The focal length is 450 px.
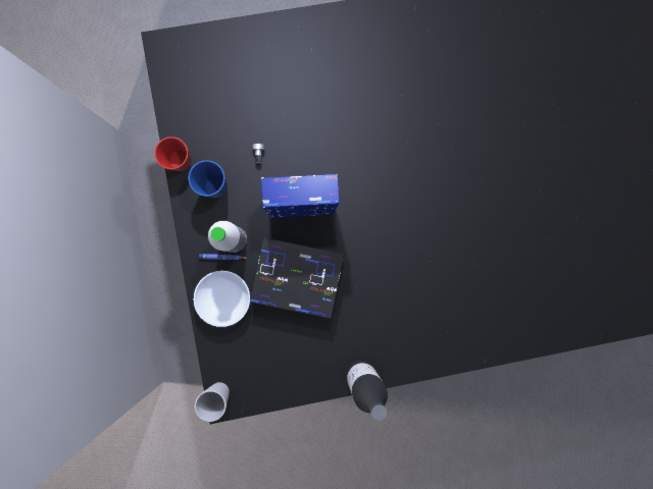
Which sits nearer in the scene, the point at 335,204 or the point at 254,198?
the point at 335,204

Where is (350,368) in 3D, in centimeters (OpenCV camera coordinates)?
(6.1, 31.3, 113.4)

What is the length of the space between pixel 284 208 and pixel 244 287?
267 mm

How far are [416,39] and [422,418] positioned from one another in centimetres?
147.6

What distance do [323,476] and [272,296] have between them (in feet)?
3.765

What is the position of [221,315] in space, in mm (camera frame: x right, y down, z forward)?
(-267, 181, 1148)

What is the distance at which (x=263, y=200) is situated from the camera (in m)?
0.953

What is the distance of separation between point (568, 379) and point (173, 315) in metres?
1.711

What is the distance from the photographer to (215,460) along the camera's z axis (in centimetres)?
185.7

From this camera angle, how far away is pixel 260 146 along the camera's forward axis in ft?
3.786

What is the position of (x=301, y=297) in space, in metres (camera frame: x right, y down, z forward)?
(-0.062, 0.132, 1.106)

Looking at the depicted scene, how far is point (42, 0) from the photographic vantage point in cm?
190.8

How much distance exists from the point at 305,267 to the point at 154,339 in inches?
40.50

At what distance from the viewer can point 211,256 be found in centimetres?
115.1

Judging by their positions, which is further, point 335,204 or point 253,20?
point 253,20

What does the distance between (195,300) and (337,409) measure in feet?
3.359

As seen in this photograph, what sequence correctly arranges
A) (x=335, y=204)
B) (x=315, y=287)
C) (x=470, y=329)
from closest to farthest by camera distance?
(x=335, y=204), (x=315, y=287), (x=470, y=329)

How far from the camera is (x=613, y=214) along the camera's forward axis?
3.999 ft

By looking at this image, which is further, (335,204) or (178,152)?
(178,152)

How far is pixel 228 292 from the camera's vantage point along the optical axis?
3.799 ft

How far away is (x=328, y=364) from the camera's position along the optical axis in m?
1.166

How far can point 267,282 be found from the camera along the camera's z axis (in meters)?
1.104

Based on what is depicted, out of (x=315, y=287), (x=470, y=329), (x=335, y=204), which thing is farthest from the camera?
(x=470, y=329)
